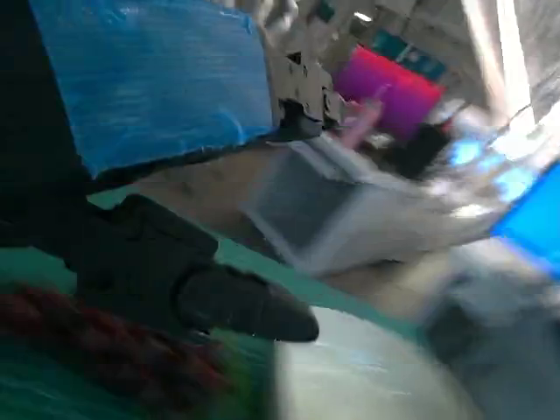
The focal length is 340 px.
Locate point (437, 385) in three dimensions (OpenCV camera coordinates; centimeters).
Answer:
(17.6, 19.3, 37.8)

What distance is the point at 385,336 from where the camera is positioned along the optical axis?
15.30 inches

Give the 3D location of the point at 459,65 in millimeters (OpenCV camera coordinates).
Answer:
(2503, -2034, 4702)

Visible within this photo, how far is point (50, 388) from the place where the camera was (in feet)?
0.679

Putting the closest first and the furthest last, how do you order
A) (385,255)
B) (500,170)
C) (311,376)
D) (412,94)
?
1. (311,376)
2. (412,94)
3. (385,255)
4. (500,170)

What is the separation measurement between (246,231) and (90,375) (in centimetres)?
178.7

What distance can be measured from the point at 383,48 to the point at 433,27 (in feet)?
2.522

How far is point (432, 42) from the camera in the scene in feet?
15.627

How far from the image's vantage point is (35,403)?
7.76 inches

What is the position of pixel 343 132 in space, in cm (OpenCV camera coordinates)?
(33.8, -41.7, 179.6)

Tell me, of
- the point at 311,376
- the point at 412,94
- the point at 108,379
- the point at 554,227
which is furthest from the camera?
the point at 412,94

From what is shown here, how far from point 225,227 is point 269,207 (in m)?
0.293

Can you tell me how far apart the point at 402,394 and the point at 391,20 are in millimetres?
5193

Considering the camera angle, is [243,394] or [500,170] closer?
[243,394]

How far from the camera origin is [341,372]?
0.371 meters

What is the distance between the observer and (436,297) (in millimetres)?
1436

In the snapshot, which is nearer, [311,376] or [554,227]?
[311,376]

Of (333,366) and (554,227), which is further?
(554,227)

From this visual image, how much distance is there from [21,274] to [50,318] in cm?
5.0

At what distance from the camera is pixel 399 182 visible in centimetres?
188.8

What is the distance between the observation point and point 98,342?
239 millimetres

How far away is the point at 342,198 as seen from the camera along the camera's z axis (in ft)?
5.716

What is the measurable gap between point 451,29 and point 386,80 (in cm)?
363.2
